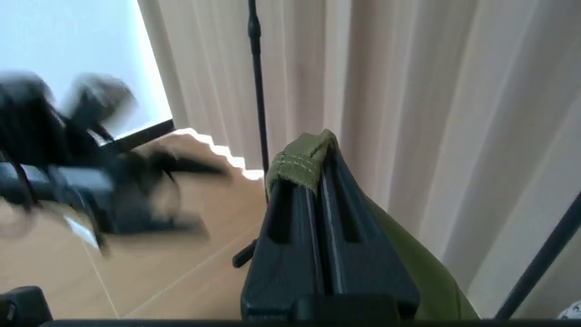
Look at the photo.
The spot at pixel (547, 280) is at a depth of 67.6 centimetres.
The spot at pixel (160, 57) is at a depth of 172.5 centimetres.
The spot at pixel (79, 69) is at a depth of 158.9 centimetres.
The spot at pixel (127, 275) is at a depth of 116.0 centimetres.
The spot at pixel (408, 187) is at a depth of 86.0 centimetres.
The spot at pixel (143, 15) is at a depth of 160.9 centimetres.
